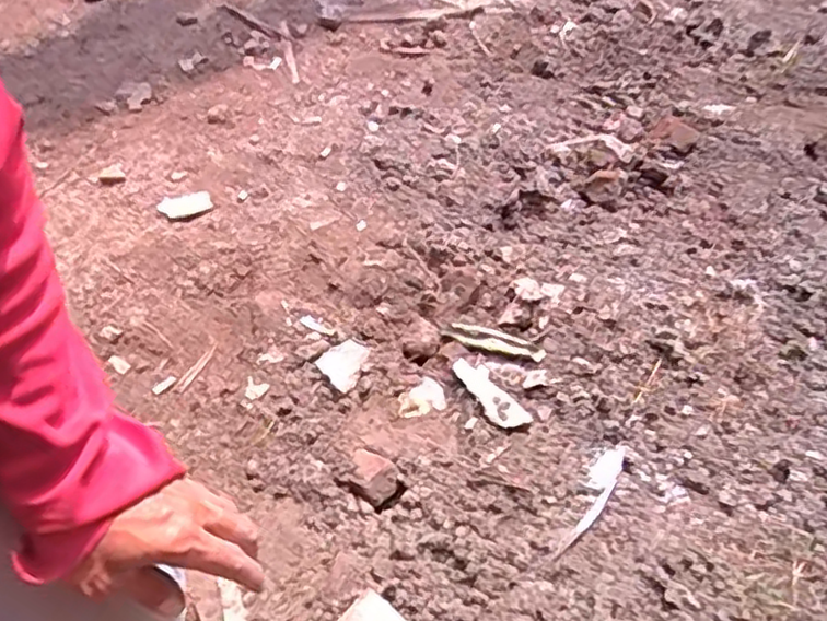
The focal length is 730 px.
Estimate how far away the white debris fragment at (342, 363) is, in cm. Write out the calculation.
Edge pixels: (329, 382), (368, 348)
True size ≈ 5.3 cm
Size in pixels = sqrt((368 - 329)^2 + (382 - 348)^2) = 52 px
Depth = focal length * true size / size in pixels = 730 * 5.3 / 52 = 74.4 cm
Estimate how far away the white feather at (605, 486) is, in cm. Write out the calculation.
Edge pixels: (605, 450), (560, 555)
True size ≈ 10.2 cm
Size in pixels = sqrt((605 - 560)^2 + (555 - 450)^2) = 114 px
Depth = focal length * true size / size in pixels = 730 * 10.2 / 114 = 65.3 cm
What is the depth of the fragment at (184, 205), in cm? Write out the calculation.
Edge pixels: (157, 211), (212, 202)
True size ≈ 6.8 cm
Size in pixels = sqrt((212 - 157)^2 + (211 - 202)^2) = 56 px
Depth = focal length * true size / size in pixels = 730 * 6.8 / 56 = 88.6 cm
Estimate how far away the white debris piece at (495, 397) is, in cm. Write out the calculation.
Edge pixels: (456, 360), (521, 427)
True size ≈ 9.2 cm
Size in pixels = sqrt((521 - 456)^2 + (427 - 360)^2) = 93 px
Depth = focal length * true size / size in pixels = 730 * 9.2 / 93 = 72.2 cm
